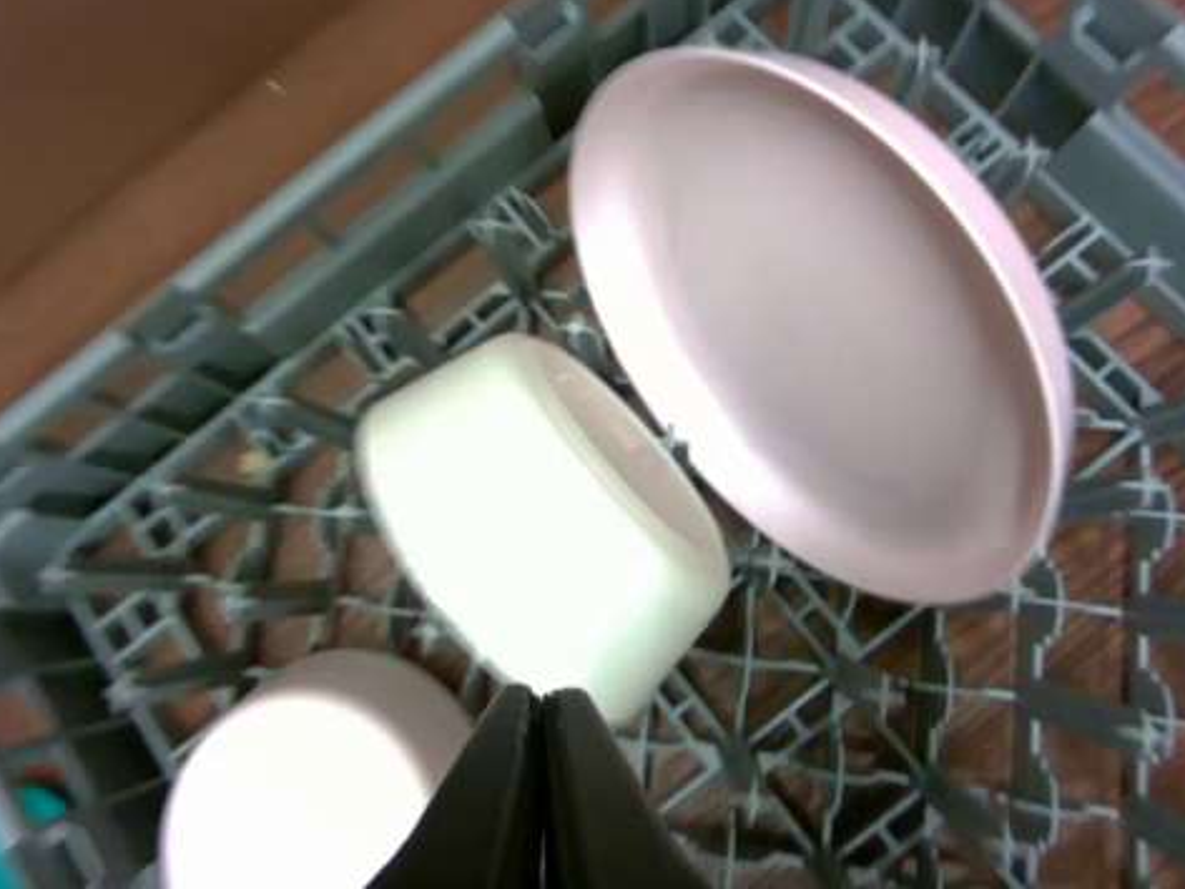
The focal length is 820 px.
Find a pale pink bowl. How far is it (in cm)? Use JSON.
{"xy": [817, 287], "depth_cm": 23.9}
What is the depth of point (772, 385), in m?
0.275
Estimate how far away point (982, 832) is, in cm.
30.3
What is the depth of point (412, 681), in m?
0.308
